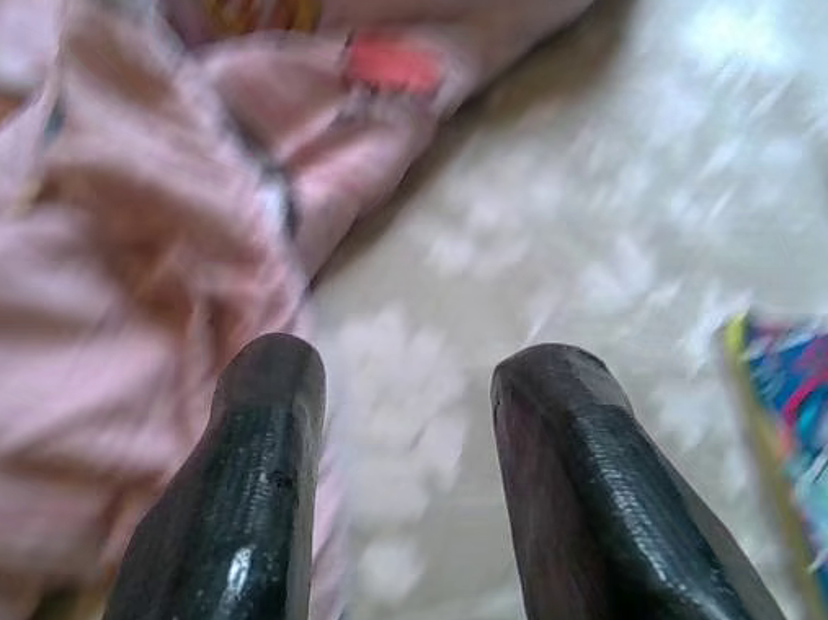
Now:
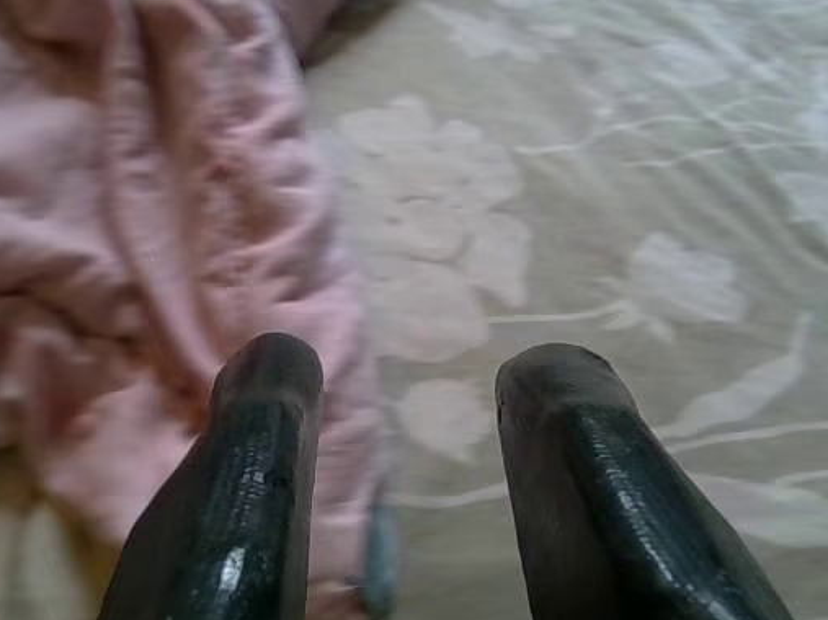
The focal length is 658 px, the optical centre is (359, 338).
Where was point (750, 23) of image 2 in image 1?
[661, 253]
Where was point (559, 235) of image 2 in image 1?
[486, 434]
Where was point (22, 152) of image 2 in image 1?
[130, 391]
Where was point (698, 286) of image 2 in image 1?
hidden
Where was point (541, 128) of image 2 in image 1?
[487, 341]
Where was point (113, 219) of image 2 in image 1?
[183, 437]
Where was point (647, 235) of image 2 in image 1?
hidden
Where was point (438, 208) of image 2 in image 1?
[403, 407]
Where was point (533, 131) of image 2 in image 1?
[480, 344]
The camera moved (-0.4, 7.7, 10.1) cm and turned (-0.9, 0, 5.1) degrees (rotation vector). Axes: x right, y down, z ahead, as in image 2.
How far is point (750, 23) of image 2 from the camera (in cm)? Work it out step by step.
In image 1: (661, 253)
Lens distortion: small
Corrected for the turn = (661, 253) rotated by (0.9, 0, -5.1) degrees = (653, 216)
Parallax in y = 216 - 23 = 193 px
Pixels from centre = 216 - 338 = -122 px
Depth = (focal length * move down - pixels from centre * move ahead) / parallax = (658 * 7.7 - (-122) * 10.1) / 193 = (5066.6 - (-1232.2)) / 193 = 6298.8 / 193 = 32.6 cm
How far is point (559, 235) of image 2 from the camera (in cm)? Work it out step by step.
In image 1: (486, 434)
Lens distortion: small
Corrected for the turn = (486, 434) rotated by (0.9, 0, -5.1) degrees = (493, 412)
Parallax in y = 412 - 235 = 177 px
Pixels from centre = 412 - 338 = 74 px
Depth = (focal length * move down - pixels from centre * move ahead) / parallax = (658 * 7.7 - 74 * 10.1) / 177 = (5066.6 - 747.4) / 177 = 4319.2 / 177 = 24.4 cm
